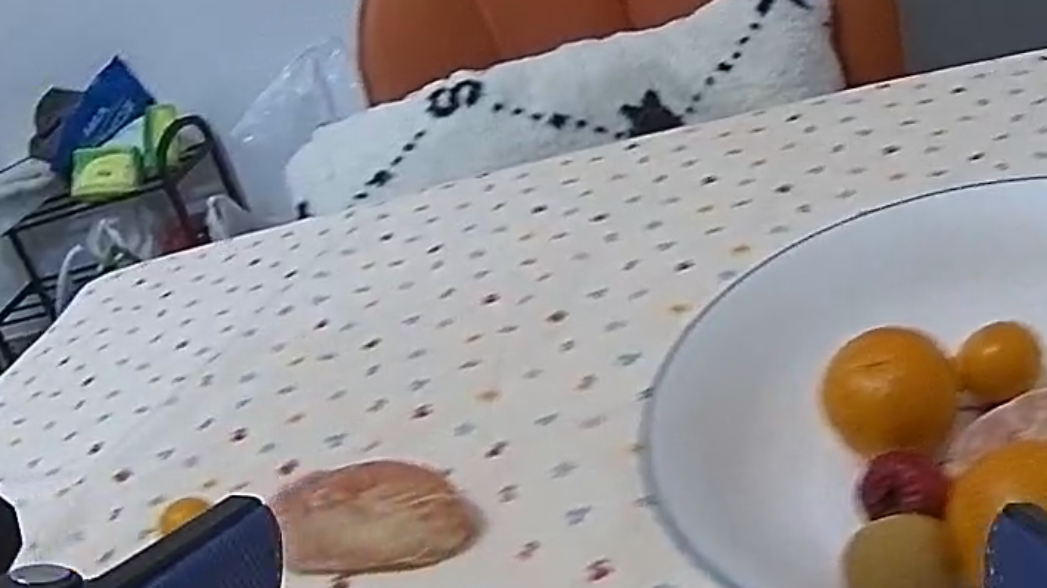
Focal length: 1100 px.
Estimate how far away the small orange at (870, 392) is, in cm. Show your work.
Actual span ≈ 3.8 cm
Opposite edges: (820, 392), (957, 392)
Span in pixels = 957 - 820 = 137 px
Depth = focal length × actual span / span in pixels = 1100 × 3.8 / 137 = 30.5 cm
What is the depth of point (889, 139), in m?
0.51
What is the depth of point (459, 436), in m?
0.39
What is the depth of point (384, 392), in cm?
43.0
